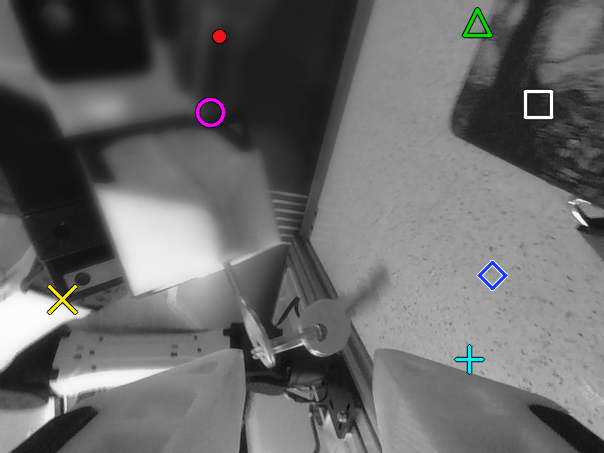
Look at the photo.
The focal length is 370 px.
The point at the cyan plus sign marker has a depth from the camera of 28.8 centimeters.
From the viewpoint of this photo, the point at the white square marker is 17.0 centimeters away.
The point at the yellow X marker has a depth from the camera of 15.3 centimeters.
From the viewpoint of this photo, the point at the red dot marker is 60.9 centimeters away.
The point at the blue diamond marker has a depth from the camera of 27.7 centimeters.
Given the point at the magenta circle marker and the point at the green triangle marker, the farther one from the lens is the point at the magenta circle marker.
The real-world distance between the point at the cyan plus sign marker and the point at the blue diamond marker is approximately 7.0 centimeters.
